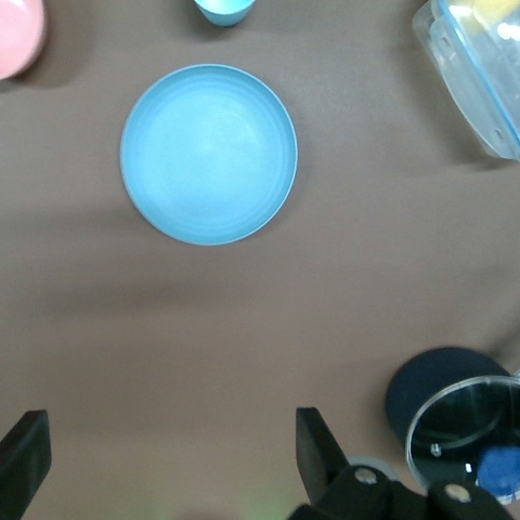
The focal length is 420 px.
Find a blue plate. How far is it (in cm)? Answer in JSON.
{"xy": [208, 153], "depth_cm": 48.7}
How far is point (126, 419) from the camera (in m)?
0.586
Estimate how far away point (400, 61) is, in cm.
45.0
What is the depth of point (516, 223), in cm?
48.6
